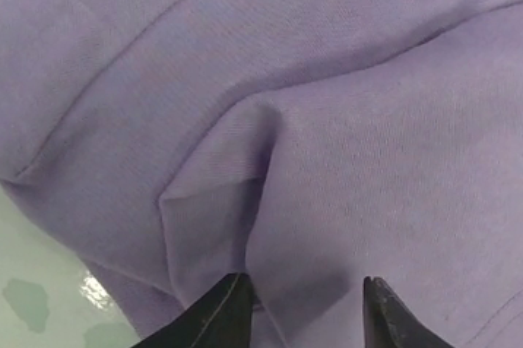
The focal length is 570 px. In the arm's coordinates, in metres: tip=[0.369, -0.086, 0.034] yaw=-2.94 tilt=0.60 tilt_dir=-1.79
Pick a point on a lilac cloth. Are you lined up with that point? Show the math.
Lilac cloth: pixel (455, 69)
Spot straight below the gripper: (300, 277)
Error right in the picture ≈ 0.040 m
Error up in the picture ≈ 0.055 m
Picture right, in the arm's axes = (cos(yaw), sin(yaw)) = (cos(-2.94), sin(-2.94)) = (-0.980, -0.200)
Picture up, in the arm's axes = (-sin(yaw), cos(yaw)) = (0.200, -0.980)
Move = error right × picture right + error up × picture up = 0.040 × (-0.980, -0.200) + 0.055 × (0.200, -0.980) = (-0.028, -0.062) m
Target = tip + move = (0.369, -0.086) + (-0.028, -0.062) = (0.341, -0.148) m
Distance to move = √((-0.028)² + (-0.062)²) = 0.068 m
Lined up (within 0.02 m)? 0.068 ≥ 0.02, so no
